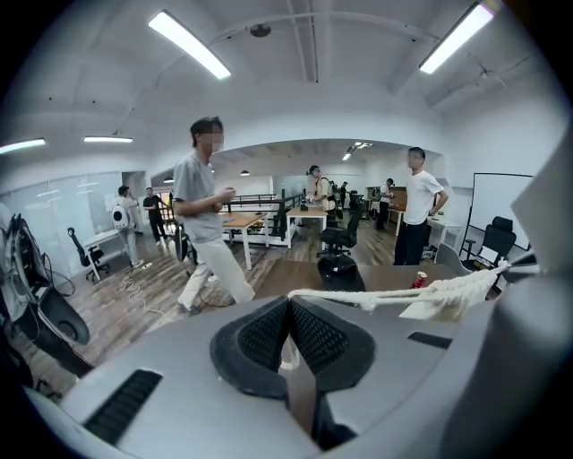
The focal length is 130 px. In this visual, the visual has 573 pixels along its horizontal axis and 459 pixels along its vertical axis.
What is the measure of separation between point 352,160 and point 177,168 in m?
6.329

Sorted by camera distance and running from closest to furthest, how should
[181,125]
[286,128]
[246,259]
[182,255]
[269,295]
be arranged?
[269,295] < [182,255] < [246,259] < [286,128] < [181,125]

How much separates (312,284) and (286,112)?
292.0 cm

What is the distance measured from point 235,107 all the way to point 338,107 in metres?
2.124

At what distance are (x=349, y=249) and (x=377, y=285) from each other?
7.339 ft

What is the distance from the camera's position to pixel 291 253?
257.0 centimetres

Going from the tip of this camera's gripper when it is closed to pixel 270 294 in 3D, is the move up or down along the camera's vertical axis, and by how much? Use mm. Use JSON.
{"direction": "down", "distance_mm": 242}

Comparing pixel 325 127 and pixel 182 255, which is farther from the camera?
pixel 325 127

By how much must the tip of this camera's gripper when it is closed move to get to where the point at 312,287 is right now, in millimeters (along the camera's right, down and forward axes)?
(112, 225, 492)

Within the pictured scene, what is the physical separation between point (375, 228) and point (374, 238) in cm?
103.5

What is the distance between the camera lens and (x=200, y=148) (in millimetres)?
753

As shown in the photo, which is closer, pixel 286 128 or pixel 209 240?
pixel 209 240

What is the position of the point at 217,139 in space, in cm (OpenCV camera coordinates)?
(-48.7, -61.7, 77.5)

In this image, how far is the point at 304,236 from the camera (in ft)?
11.378

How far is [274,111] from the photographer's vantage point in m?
2.157

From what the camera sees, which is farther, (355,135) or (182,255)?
(355,135)

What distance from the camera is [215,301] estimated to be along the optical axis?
4.434 feet

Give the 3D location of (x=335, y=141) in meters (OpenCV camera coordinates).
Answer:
(0.908, -1.656, 2.229)

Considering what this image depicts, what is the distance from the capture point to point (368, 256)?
227.8 cm

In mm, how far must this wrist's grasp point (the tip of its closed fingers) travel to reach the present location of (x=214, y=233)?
944

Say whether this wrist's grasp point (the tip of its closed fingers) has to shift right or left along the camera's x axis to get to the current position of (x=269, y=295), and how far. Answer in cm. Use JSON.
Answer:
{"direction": "left", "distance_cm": 8.9}

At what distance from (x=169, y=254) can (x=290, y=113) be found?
12.878 ft

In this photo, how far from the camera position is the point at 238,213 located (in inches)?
107.22

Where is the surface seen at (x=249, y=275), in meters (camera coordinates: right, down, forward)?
(-0.558, 0.695, 1.880)

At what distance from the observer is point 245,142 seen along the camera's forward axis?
244.4 cm

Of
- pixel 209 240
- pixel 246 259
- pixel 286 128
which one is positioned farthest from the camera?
pixel 286 128

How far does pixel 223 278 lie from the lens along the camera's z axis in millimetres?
958
